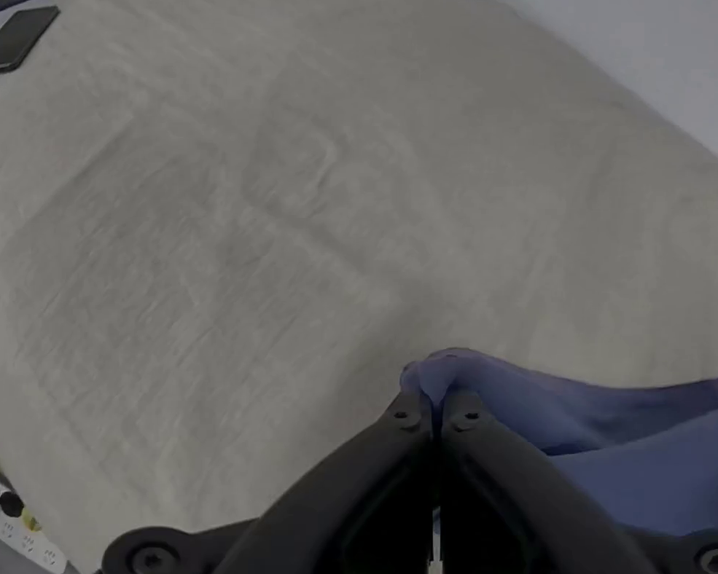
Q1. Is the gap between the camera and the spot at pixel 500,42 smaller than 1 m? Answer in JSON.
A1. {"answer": true}

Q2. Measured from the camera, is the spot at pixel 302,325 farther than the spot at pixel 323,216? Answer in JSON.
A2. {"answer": false}

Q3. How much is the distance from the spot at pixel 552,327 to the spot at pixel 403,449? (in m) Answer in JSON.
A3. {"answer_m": 0.262}

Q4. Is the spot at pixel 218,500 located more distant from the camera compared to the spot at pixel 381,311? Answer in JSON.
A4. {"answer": false}

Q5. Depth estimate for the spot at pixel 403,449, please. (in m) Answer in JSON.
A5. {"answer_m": 0.085}

